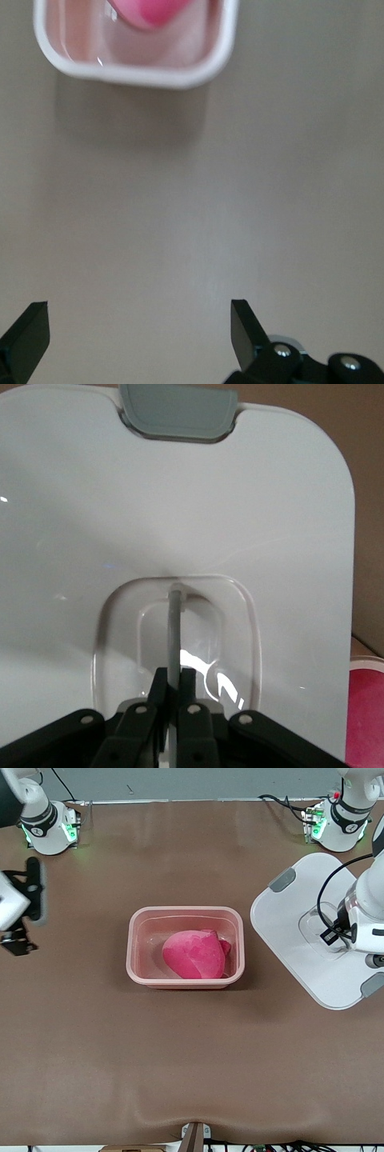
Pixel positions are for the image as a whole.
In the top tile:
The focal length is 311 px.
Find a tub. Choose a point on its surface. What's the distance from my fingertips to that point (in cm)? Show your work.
Where the fingertips would meet: at (139, 306), depth ~ 16.4 cm
Tub: at (135, 76), depth ~ 36.5 cm
Forward = object depth - fingertip depth = 36.5 - 16.4 = 20.1 cm
Right of the fingertips ~ -1.8 cm
Down from the fingertips ~ -19.8 cm
Straight-line distance = sqrt(forward**2 + right**2 + down**2) = sqrt(20.1**2 + (-1.8)**2 + (-19.8)**2) = 28.3 cm
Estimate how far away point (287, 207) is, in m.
0.505
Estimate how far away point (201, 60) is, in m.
0.493
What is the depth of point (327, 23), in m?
0.471
